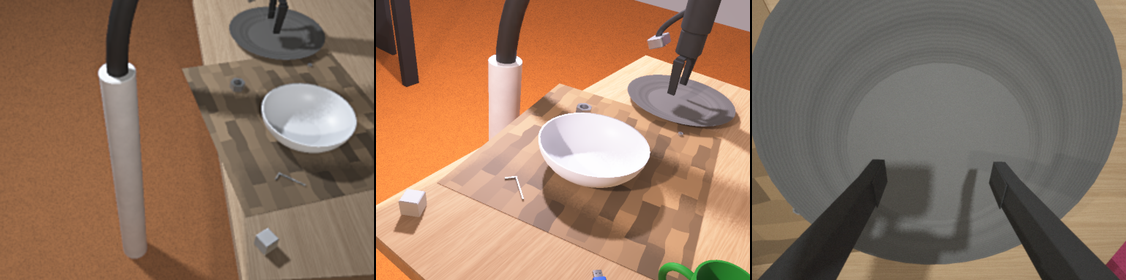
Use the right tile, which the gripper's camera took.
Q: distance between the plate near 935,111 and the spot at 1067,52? They're about 3.5 inches apart.
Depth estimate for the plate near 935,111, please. Roughly 5.0 inches from the viewpoint.
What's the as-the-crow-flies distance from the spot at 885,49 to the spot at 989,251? 8.5 inches
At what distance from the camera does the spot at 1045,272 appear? Looks like 2.5 inches.
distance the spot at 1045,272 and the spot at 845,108 ~5.6 inches
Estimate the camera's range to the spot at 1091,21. It's roughly 3.7 inches from the lens.
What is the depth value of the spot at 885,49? Roughly 4.1 inches from the viewpoint.
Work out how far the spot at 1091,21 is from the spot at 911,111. About 4.6 inches apart.
